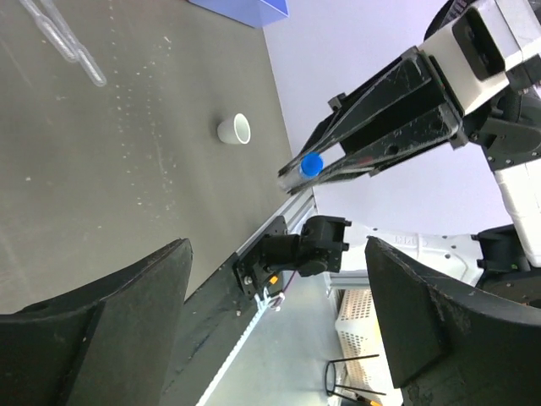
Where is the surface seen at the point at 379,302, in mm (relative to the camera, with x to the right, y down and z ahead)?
(40, 38, 127)

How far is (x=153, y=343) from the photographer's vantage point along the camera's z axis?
0.105m

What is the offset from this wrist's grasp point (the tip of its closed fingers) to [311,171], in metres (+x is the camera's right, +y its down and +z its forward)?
(0.021, -0.039, 0.052)

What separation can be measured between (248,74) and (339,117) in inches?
15.56

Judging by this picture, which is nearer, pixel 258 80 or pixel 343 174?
pixel 343 174

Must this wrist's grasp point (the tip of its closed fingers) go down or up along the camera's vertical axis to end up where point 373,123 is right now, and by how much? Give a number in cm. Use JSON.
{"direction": "up", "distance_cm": 8.3}

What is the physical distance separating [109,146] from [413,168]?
624mm

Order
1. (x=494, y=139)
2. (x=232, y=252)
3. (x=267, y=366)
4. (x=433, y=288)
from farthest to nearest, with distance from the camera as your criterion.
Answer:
(x=267, y=366), (x=232, y=252), (x=494, y=139), (x=433, y=288)

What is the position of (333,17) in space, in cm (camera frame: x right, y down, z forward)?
(12.4, -39.4, 69.4)

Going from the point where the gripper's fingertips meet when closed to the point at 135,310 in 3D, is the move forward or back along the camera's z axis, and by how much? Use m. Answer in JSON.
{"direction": "back", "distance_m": 0.057}

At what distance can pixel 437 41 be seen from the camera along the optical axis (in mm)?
224

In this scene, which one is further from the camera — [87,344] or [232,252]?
[232,252]

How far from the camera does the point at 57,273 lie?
27.4cm

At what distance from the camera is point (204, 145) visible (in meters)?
0.474

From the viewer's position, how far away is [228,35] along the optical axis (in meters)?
0.563

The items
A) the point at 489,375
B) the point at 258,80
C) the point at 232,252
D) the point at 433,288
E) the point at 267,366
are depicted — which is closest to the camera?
the point at 489,375

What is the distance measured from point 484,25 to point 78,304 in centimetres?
23.1

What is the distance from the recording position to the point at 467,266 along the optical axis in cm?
44.9

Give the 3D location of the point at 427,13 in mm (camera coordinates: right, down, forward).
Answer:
(294, -367, 629)

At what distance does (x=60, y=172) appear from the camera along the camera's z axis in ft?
0.933

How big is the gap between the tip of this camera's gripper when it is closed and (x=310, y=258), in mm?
361

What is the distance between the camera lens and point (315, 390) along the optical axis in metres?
0.733

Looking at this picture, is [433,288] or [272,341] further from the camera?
[272,341]

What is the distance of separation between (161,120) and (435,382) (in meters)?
0.394

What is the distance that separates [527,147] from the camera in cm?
29.2

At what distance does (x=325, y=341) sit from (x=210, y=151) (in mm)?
575

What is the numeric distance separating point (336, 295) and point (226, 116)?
2.017 ft
